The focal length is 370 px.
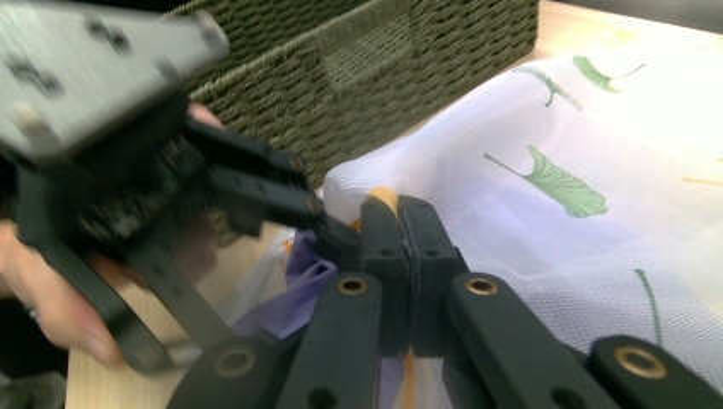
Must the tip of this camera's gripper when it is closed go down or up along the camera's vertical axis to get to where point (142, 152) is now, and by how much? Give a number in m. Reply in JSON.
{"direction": "up", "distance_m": 0.026}

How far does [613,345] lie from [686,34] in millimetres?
416

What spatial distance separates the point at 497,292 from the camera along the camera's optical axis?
69mm

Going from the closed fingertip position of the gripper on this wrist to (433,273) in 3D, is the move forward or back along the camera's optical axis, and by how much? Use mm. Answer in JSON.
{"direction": "back", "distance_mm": 33}

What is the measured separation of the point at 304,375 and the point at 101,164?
0.117 meters

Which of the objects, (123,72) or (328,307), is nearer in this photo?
(328,307)

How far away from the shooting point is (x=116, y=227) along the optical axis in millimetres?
132

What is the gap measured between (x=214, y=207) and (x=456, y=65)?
268 mm

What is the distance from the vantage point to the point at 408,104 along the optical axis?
33.7 centimetres

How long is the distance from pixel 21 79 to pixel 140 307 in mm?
245

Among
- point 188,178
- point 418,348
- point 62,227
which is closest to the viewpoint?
point 418,348

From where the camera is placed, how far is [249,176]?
0.171 metres

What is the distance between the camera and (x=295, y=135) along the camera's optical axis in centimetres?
29.6

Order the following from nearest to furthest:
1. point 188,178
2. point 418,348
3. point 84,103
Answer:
point 418,348
point 84,103
point 188,178

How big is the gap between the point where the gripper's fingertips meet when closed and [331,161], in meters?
0.221

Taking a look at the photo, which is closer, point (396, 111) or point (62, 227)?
point (62, 227)

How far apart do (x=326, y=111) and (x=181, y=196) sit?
172 mm

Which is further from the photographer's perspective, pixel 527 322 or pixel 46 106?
pixel 46 106

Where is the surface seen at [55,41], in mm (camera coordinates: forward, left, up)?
(107, 89, 47)

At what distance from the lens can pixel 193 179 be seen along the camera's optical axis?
151 millimetres

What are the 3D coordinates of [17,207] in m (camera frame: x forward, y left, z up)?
(0.126, 0.117, -0.001)

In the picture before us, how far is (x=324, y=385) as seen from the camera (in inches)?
1.92

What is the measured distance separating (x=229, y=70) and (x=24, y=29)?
40.7cm

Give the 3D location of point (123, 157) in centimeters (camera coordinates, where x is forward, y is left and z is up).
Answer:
(13.4, 8.6, 1.7)

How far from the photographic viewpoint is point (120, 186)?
0.139 meters

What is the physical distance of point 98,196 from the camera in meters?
0.132

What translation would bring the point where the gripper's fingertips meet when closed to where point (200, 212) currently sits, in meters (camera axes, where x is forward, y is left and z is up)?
(0.045, 0.077, 0.003)
